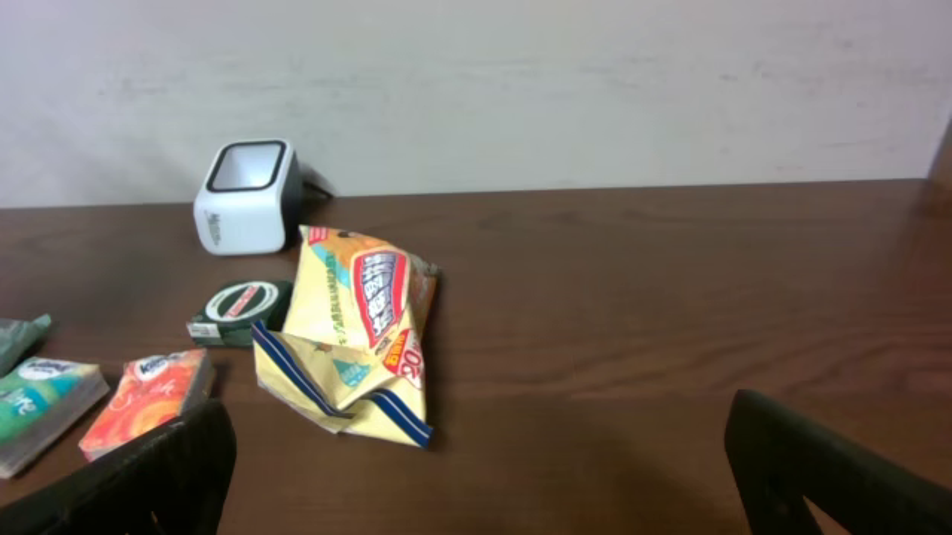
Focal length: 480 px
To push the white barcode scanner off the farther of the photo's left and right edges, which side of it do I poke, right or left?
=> left
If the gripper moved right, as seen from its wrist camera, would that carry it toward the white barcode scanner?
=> no
